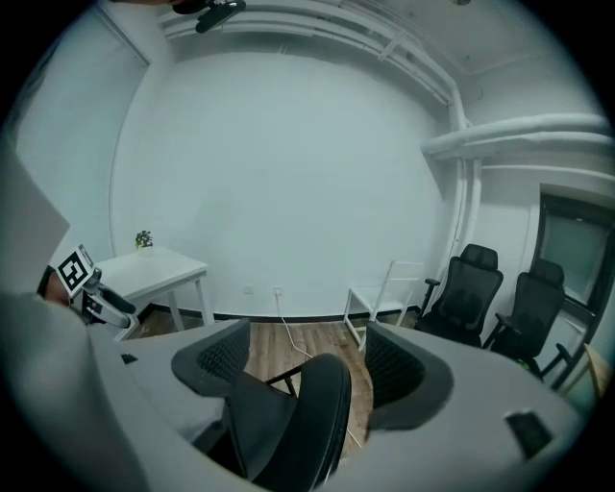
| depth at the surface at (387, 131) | 41.8 in. |
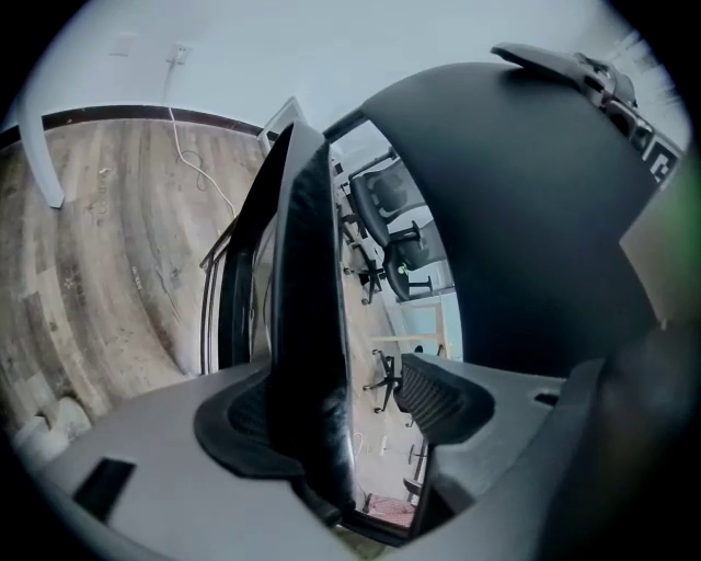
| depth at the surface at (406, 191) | 53.1 in. |
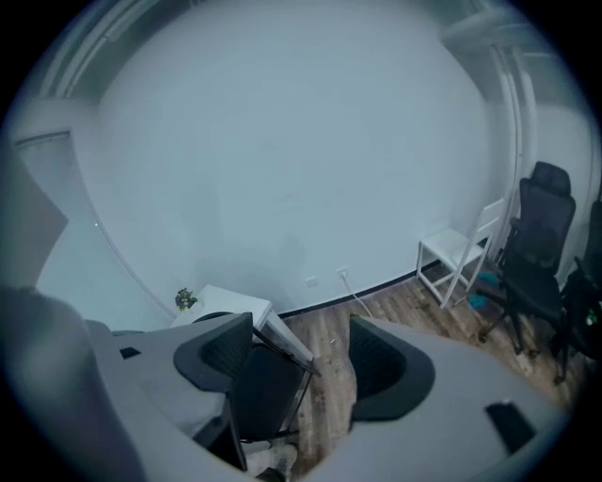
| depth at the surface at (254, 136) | 23.5 in. |
